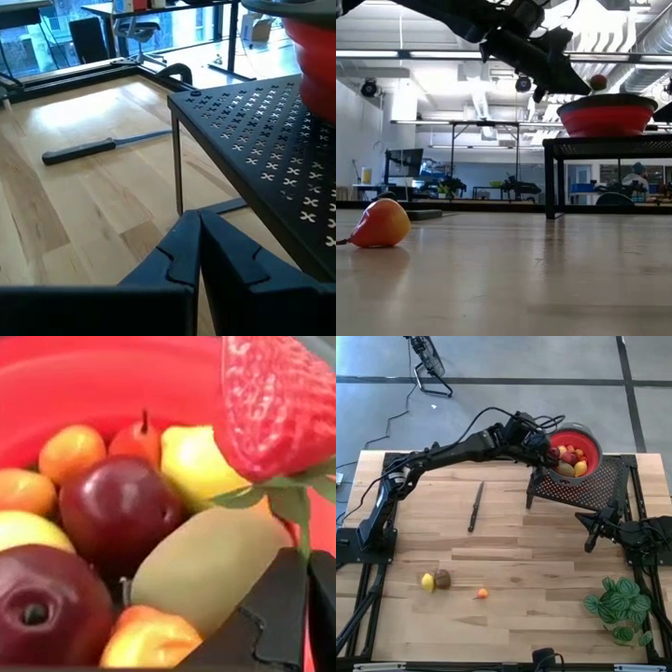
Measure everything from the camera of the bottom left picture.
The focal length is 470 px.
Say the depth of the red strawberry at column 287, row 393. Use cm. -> That's 9.2 centimeters.
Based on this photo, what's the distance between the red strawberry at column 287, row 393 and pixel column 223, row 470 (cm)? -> I'd say 9.9 centimeters.
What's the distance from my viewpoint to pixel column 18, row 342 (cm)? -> Roughly 20.1 centimeters from the viewpoint.
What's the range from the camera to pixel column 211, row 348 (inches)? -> About 8.1 inches.
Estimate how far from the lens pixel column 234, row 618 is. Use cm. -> Depth: 7.1 centimeters.
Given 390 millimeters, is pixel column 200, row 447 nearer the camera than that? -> Yes.
